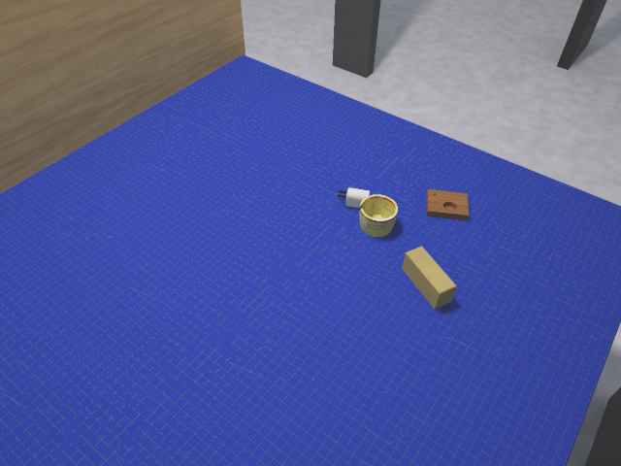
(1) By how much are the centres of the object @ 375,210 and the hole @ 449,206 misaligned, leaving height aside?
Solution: About 15.1cm
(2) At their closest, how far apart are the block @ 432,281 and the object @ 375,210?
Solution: About 7.8cm
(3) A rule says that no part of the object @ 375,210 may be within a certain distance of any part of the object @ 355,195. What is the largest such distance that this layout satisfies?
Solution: About 0.7cm
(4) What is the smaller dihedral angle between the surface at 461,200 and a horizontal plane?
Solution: About 0°
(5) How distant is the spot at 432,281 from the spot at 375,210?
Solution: About 21.4cm
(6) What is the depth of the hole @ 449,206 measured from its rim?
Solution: About 1.1cm
